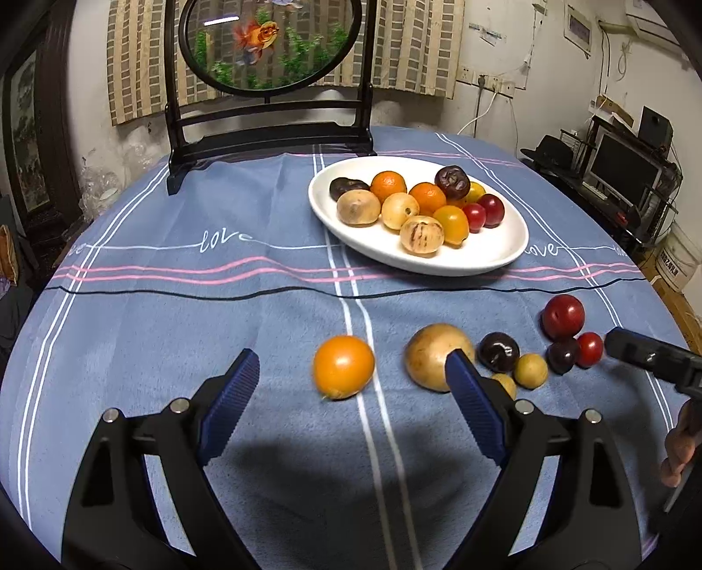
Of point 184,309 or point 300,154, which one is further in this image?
point 300,154

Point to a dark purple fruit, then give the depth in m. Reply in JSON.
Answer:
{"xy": [498, 352], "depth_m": 0.161}

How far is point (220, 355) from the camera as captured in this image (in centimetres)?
16.6

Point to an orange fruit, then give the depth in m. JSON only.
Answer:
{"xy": [343, 366], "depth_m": 0.143}

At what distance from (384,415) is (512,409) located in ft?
0.312

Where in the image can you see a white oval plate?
(504, 250)

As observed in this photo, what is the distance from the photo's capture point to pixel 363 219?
26.5cm

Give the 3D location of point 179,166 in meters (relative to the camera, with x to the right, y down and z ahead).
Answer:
(-0.296, -0.193, 0.369)

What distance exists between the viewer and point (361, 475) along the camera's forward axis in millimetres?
118

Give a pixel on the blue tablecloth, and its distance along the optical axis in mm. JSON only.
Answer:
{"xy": [175, 329], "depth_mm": 174}

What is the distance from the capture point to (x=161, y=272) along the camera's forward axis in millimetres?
214

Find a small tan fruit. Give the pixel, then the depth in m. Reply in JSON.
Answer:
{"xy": [530, 371], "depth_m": 0.149}

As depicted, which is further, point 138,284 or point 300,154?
point 300,154

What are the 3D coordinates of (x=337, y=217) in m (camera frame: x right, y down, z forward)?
(-0.015, -0.064, 0.281)

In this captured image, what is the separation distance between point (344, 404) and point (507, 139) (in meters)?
1.445

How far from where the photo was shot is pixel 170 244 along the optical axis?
24.8cm

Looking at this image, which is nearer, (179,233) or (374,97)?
(179,233)

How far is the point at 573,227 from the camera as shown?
12.77 inches

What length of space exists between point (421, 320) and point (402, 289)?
0.109ft

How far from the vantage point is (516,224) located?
0.274m

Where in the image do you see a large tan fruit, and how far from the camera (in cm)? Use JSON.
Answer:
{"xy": [432, 350], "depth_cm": 15.2}

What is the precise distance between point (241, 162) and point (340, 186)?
0.244m

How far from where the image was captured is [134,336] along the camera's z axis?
0.162 meters
